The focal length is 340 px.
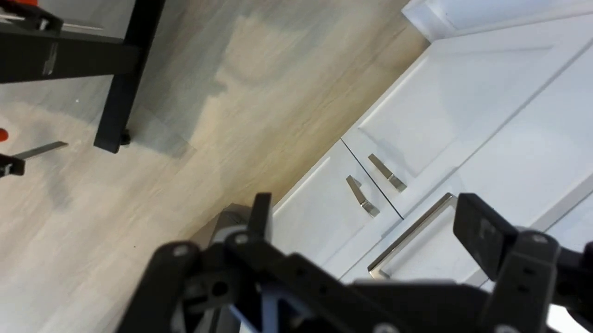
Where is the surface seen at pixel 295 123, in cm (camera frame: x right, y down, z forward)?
(-1.1, -14.6, 111.6)

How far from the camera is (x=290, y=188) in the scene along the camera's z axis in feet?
3.903

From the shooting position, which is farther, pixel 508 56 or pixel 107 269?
pixel 107 269

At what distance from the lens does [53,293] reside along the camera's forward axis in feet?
4.170

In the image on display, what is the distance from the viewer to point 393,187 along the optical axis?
56.9 cm

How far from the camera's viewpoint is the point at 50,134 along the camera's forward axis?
43.07 inches

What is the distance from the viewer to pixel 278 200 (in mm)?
1194

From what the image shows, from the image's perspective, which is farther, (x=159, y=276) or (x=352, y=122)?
(x=352, y=122)

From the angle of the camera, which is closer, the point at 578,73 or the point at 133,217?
the point at 578,73

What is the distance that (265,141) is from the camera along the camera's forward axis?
1.130m

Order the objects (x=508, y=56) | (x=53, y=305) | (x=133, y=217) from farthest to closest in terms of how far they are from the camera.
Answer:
1. (x=53, y=305)
2. (x=133, y=217)
3. (x=508, y=56)

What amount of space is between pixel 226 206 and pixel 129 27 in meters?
0.623

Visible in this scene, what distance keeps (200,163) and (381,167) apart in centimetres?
72.8

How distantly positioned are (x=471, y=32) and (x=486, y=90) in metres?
0.332

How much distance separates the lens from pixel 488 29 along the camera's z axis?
2.370 ft

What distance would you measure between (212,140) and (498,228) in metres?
1.063

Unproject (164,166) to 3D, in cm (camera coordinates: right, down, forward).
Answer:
(-45.2, -0.3, 114.1)

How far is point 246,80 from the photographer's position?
106.7cm

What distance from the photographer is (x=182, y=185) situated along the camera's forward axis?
45.79 inches

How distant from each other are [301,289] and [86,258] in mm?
1415

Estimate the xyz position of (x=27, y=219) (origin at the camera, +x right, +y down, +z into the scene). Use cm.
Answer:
(-94.3, 18.1, 118.0)

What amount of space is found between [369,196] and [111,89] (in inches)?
32.04

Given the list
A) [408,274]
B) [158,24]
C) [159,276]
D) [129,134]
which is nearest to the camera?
[159,276]
